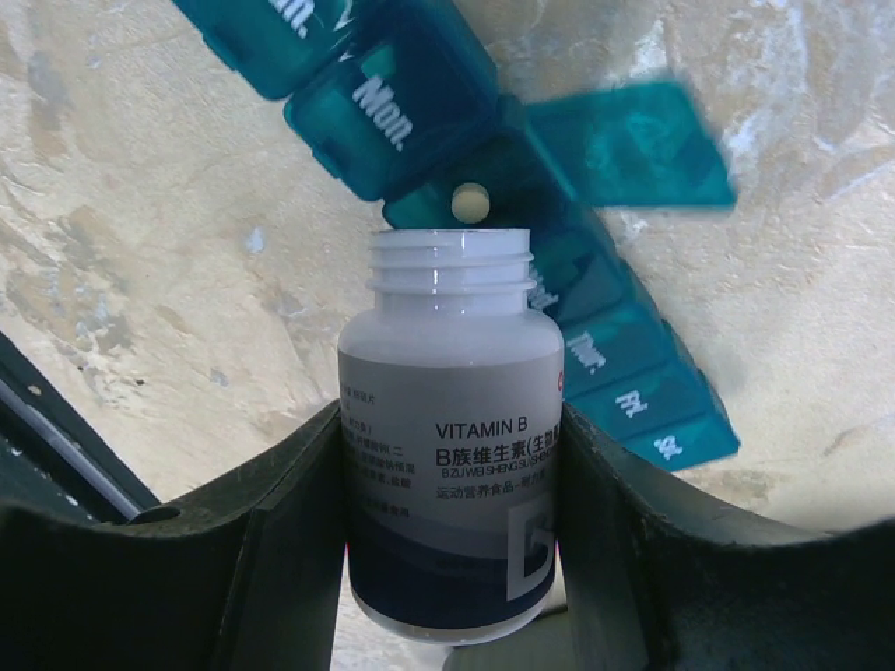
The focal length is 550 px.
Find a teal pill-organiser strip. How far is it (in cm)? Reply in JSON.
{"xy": [399, 108], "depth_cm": 11.2}
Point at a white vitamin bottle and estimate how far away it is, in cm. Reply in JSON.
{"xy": [452, 369], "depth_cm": 10.1}
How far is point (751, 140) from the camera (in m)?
0.136
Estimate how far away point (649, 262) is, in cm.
16.3
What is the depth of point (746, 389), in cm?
20.0
